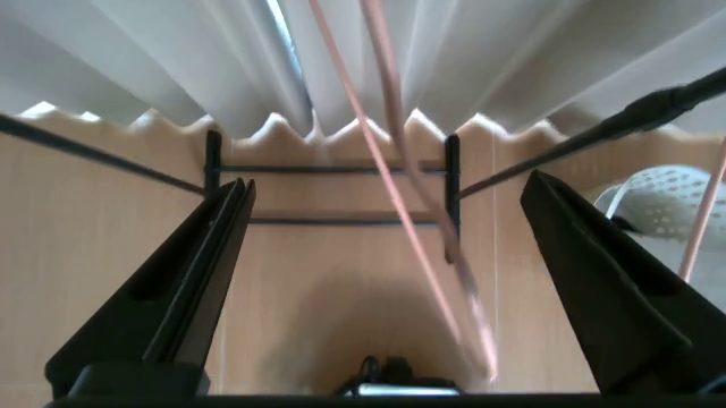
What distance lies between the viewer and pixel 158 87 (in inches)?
35.13

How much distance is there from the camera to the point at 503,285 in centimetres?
115.1

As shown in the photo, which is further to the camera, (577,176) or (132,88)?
(577,176)

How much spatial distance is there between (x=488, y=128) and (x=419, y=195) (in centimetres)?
32.1

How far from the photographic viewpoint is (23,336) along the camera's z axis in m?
1.102

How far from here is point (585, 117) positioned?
1038 mm

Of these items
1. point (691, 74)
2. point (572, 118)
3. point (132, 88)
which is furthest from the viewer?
point (572, 118)

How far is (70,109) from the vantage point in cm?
112.4

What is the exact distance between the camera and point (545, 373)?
3.677ft

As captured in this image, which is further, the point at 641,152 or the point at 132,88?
the point at 641,152

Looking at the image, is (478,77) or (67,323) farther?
(67,323)

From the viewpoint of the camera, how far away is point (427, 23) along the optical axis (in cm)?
60.1

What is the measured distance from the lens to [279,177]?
118.0 centimetres

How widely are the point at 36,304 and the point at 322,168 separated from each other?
0.961m

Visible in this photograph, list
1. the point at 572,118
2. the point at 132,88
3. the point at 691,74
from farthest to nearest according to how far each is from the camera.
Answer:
1. the point at 572,118
2. the point at 132,88
3. the point at 691,74

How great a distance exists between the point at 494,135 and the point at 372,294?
0.644 m

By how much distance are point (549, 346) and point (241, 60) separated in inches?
46.28

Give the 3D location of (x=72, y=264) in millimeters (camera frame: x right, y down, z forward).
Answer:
(-888, 187, 1134)

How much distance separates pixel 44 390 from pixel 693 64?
1.809 meters

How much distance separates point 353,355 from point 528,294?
1.879 feet

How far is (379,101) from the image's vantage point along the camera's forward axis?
99.2 cm

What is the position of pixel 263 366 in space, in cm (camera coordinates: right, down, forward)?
(-28.9, 49.1, 111.4)

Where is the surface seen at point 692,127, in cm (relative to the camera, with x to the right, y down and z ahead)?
(104.2, -24.0, 114.9)
